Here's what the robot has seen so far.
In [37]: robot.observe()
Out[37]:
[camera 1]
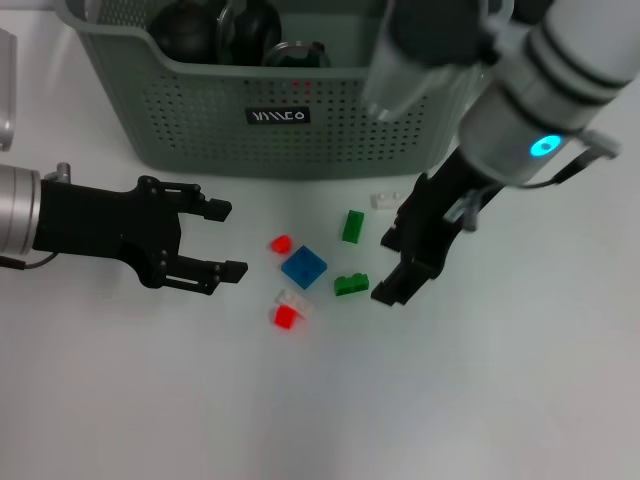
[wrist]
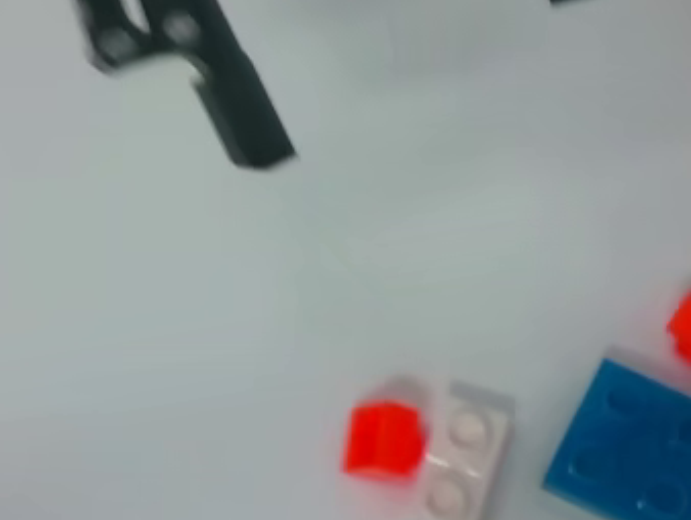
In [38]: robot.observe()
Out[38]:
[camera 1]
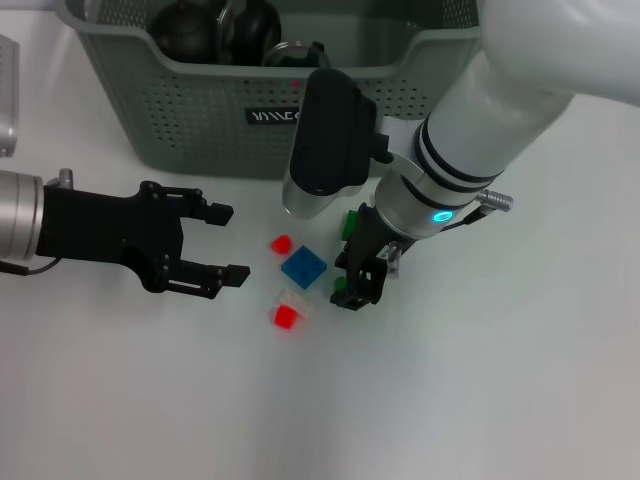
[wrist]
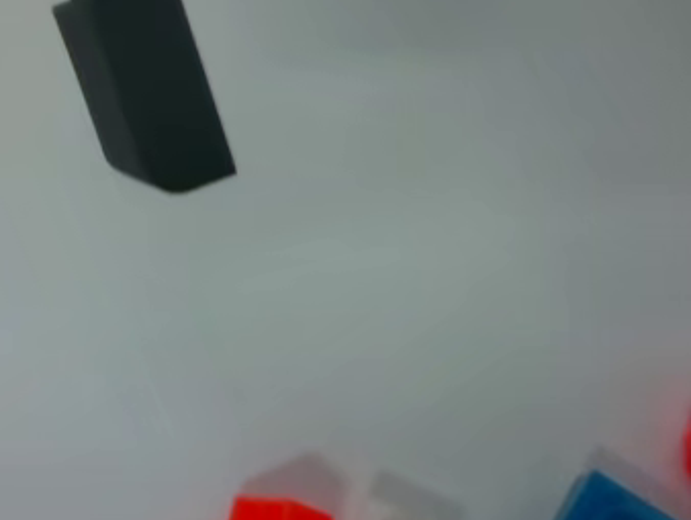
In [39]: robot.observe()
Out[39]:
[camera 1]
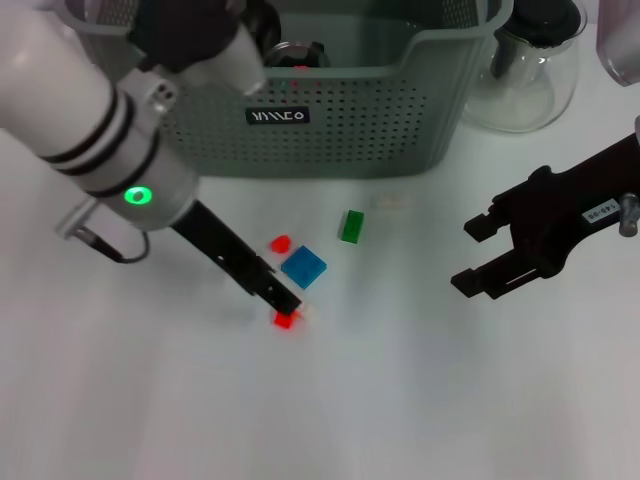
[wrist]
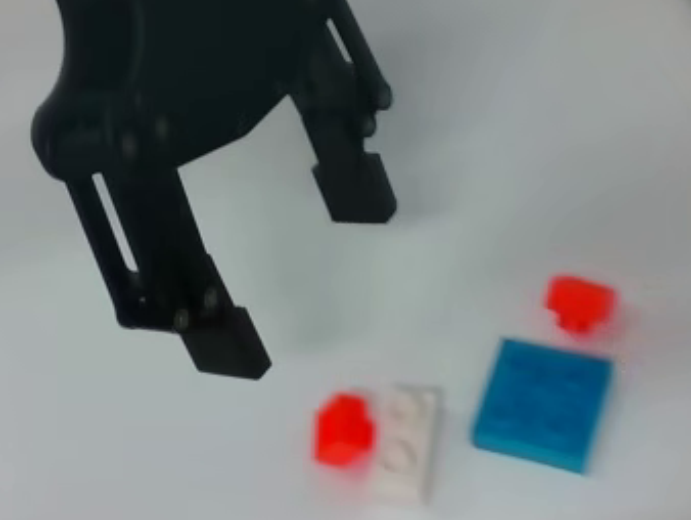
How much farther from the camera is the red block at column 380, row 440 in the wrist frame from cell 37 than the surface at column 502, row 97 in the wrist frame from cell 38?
54 millimeters
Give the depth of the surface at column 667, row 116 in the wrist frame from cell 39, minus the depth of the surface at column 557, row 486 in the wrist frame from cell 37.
118 millimeters
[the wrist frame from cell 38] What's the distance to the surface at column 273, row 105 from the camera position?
220 millimeters
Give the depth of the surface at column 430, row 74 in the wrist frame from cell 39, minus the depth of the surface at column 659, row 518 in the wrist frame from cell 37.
150 millimeters
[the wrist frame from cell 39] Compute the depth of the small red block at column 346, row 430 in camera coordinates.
342 millimeters
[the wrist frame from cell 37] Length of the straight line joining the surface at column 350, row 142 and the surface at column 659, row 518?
119 millimeters
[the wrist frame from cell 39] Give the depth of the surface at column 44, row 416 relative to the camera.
376 millimeters
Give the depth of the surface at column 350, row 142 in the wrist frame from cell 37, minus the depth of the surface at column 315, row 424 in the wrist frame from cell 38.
116 millimeters
